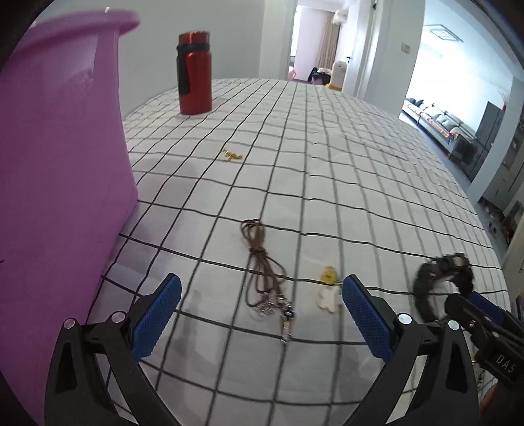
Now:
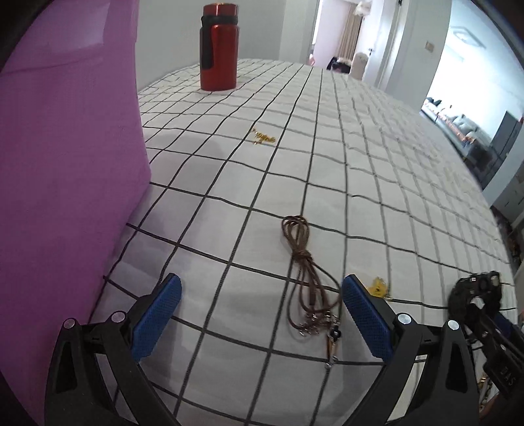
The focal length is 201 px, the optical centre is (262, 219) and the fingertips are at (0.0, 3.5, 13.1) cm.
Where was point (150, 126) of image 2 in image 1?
[135, 151]
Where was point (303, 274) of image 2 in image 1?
[259, 266]
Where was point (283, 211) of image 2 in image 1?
[244, 217]
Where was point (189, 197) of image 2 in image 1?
[169, 210]
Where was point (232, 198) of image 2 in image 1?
[203, 209]
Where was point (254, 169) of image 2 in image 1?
[222, 184]
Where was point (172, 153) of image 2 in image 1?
[155, 175]
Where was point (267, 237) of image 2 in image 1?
[231, 238]
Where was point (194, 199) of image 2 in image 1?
[173, 212]
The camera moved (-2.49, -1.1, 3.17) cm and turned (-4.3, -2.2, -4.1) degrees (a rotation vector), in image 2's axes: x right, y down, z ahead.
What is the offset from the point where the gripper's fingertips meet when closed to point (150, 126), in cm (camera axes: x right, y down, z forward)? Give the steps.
Same point in image 1: (135, 151)
Lens distortion: too large to triangulate
Depth ≈ 22.5 cm
Right of the camera ≈ -15.5 cm
Down from the camera ≈ -12.8 cm
From the fingertips = (right, down, depth) - fingertips = (-15.5, -12.8, 22.5) - (0.0, 3.5, 13.1) = (-15.5, -16.3, 9.4) cm
Between the fingers? no
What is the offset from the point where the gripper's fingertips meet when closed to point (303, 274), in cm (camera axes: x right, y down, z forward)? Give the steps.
Same point in image 1: (259, 266)
Lens distortion: small
With the camera's turn undone = (259, 266) rotated by (4.3, 2.2, 4.1) degrees = (264, 250)
Parallax in x = 264 - 303 = -39 px
Pixels from centre = 264 - 262 = 2 px
Depth = (focal length × move right - pixels from centre × move ahead) / parallax = (201 × (-2.49) - 2 × 3.17) / (-39) = (-500.49 - 6.34) / (-39) = -506.83 / (-39) = 13.0 cm
Right of the camera ≈ 2.8 cm
Down from the camera ≈ 3.7 cm
From the fingertips = (right, down, depth) - fingertips = (2.8, 3.7, 13.0) - (0.0, 3.5, 13.1) = (2.8, 0.2, -0.1) cm
Between the fingers? maybe
